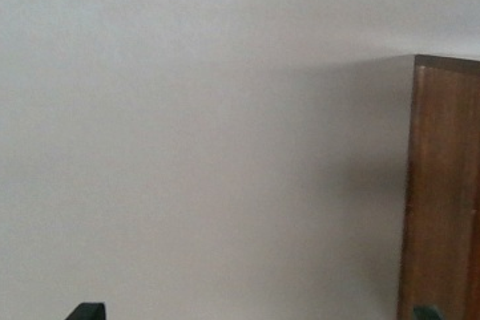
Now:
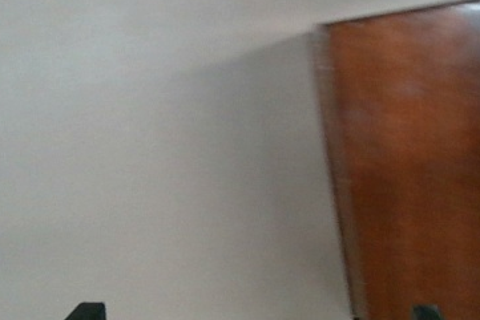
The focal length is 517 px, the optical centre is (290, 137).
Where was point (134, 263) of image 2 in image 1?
[199, 242]
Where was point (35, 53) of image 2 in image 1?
[149, 22]
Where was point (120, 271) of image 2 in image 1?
[183, 247]
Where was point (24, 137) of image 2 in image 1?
[120, 100]
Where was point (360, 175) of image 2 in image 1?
out of view
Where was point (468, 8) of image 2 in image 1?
out of view
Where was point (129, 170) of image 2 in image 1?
[215, 152]
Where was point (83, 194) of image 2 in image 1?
[164, 166]
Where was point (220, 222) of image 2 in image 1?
[291, 218]
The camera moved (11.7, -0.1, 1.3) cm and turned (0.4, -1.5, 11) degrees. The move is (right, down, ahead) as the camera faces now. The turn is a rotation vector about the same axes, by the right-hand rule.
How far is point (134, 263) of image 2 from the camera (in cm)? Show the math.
Same point in image 1: (199, 242)
Lens distortion: small
Without the rotation = (199, 242) rotated by (-0.4, 1.5, -11) degrees = (235, 259)
Disparity in x = 235 − 134 = 101 px
Pixels from centre = 235 − 290 = -55 px
Depth = (focal length × move right − pixels from centre × move ahead) / disparity = (517 × 11.7 − (-55) × 1.3) / 101 = (6048.9 − (-71.5)) / 101 = 6120.4 / 101 = 60.6 cm
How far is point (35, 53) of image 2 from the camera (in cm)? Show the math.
Same point in image 1: (149, 22)
Lens distortion: small
Without the rotation = (149, 22) rotated by (-0.4, 1.5, -11) degrees = (145, 54)
Disparity in x = 145 − 35 = 110 px
Pixels from centre = 145 − 290 = -145 px
Depth = (focal length × move right − pixels from centre × move ahead) / disparity = (517 × 11.7 − (-145) × 1.3) / 110 = (6048.9 − (-188.5)) / 110 = 6237.4 / 110 = 56.7 cm
